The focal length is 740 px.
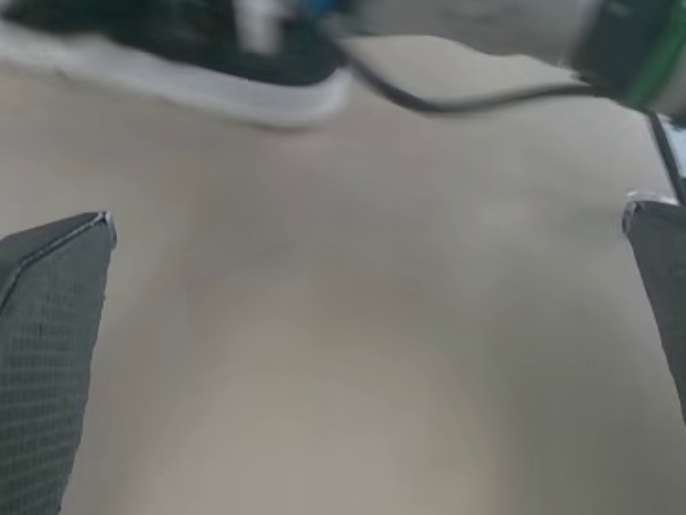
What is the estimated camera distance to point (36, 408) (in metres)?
0.073

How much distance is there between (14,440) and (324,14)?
0.863ft

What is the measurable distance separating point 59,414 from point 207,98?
271mm

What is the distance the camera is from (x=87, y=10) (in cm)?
30.3

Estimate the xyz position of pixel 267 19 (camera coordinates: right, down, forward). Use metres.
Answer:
(-0.031, -0.099, 0.299)

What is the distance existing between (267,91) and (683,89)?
174mm

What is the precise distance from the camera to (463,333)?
0.271 metres

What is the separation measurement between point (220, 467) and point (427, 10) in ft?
0.631

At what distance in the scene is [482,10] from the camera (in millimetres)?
284

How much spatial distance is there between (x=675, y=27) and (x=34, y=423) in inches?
10.83

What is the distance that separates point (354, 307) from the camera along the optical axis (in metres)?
0.265

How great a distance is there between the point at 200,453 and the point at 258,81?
0.189m

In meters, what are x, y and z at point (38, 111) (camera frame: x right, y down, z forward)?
(-0.130, -0.062, 0.305)

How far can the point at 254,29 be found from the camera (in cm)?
30.1

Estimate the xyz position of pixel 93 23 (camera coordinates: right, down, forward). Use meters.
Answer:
(-0.108, -0.101, 0.307)

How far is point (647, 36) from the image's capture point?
0.279 m

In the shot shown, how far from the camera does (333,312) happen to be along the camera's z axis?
259 mm

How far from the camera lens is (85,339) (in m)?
0.090
